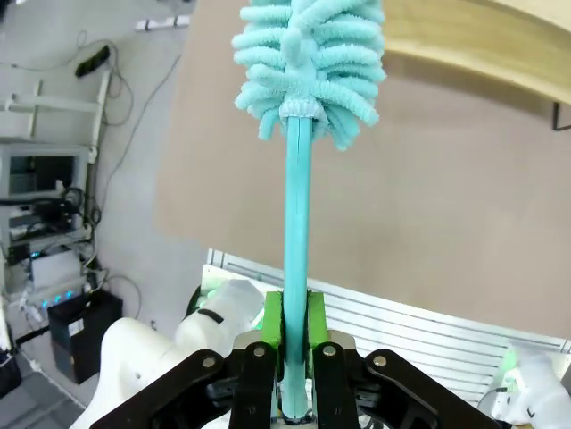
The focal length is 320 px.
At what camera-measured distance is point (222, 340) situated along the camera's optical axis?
59.8 cm

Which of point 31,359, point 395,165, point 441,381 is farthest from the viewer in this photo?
point 31,359

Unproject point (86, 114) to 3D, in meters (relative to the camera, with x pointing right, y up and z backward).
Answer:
(-1.391, 0.719, -1.826)

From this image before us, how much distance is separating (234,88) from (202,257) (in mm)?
1224

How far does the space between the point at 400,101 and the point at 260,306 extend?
0.55m

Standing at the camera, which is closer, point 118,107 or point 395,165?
point 395,165

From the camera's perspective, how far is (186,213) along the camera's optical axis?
2.208 feet

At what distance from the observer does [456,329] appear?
68.4 centimetres

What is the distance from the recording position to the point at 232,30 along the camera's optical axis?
58.4 centimetres

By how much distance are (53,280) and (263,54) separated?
225.7 centimetres

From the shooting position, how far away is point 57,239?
63.91 inches

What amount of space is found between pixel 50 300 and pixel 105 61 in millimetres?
1626

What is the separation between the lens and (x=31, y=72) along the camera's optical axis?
1.99m

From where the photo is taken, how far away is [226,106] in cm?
61.2

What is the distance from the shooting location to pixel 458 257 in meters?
0.53

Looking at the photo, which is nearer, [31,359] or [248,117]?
[248,117]

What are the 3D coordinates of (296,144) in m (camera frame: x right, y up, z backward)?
(0.003, 0.028, -0.118)

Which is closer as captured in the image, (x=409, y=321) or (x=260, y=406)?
(x=260, y=406)

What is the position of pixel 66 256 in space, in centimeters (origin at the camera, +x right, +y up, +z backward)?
(-148.5, -24.4, -178.8)

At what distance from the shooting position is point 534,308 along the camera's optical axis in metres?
0.50

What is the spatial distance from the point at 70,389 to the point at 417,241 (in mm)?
3488

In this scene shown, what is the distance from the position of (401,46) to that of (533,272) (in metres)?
0.47

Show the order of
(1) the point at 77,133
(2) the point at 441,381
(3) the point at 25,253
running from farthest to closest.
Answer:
(1) the point at 77,133, (3) the point at 25,253, (2) the point at 441,381
